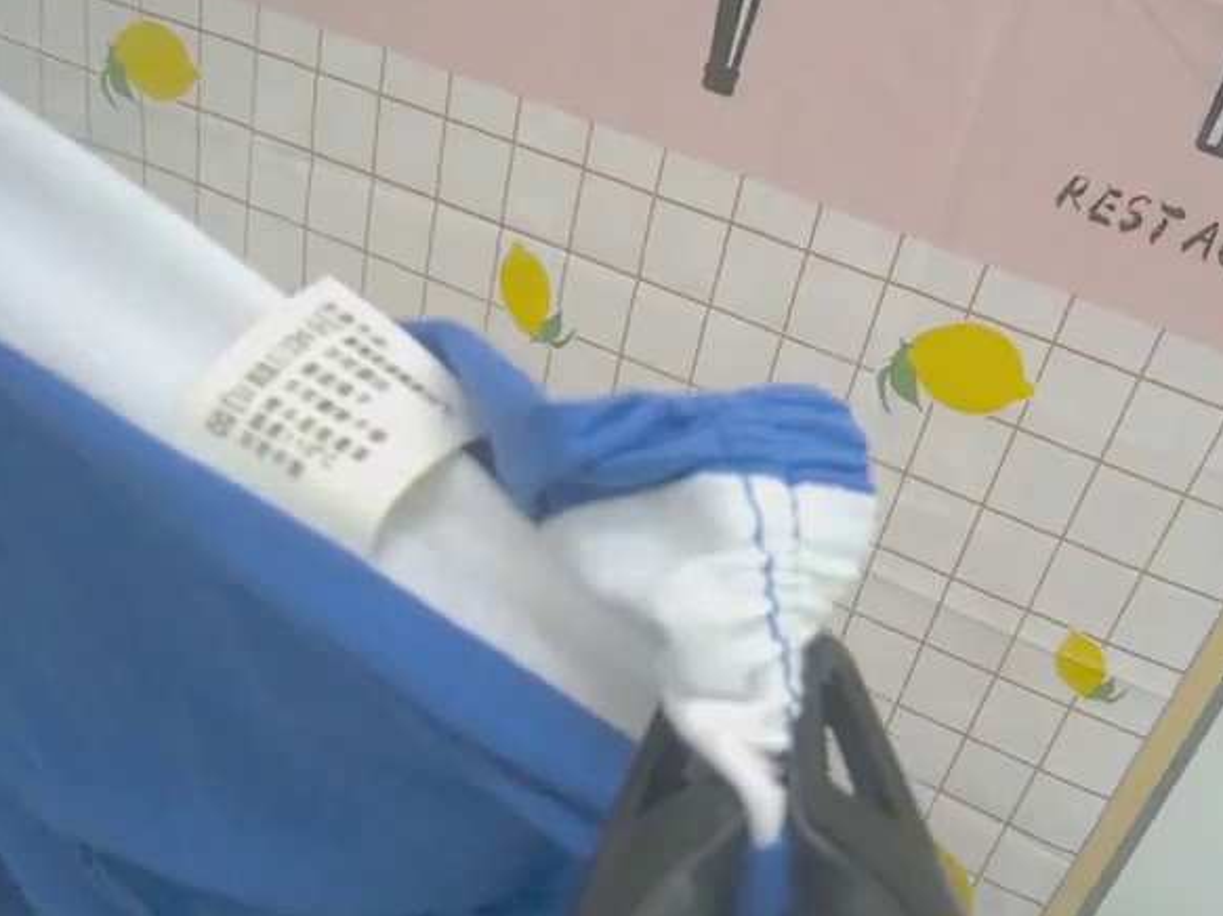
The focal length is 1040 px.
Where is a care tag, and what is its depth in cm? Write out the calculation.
Position in the image: (326, 406)
Edge pixels: (260, 492), (404, 333)
Size in pixels = √((404 − 260)² + (492 − 333)²) = 215 px
Real size ≈ 2.4 cm
Depth = focal length × real size ÷ size in pixels = 1040 × 2.4 ÷ 215 = 11.6 cm
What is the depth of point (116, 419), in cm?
12.2
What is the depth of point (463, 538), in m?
0.116
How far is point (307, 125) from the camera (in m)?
0.685
